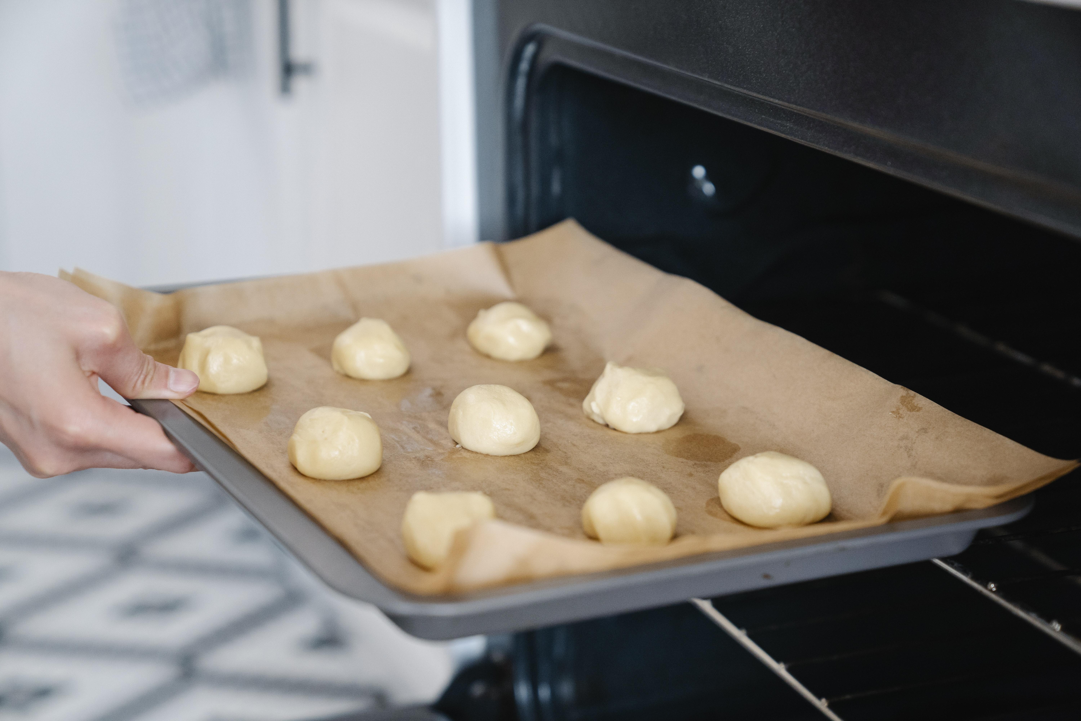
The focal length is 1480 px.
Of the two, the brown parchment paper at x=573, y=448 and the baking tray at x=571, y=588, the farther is the brown parchment paper.
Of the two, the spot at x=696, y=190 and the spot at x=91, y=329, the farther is the spot at x=696, y=190.
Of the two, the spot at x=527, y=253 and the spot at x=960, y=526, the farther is the spot at x=527, y=253.
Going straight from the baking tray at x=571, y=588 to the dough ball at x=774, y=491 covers 0.140 meters.
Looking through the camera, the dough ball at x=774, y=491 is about 0.623 meters away.
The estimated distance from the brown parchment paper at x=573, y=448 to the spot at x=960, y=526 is 0.210 meters.
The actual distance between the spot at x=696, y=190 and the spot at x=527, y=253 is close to 0.101 meters.
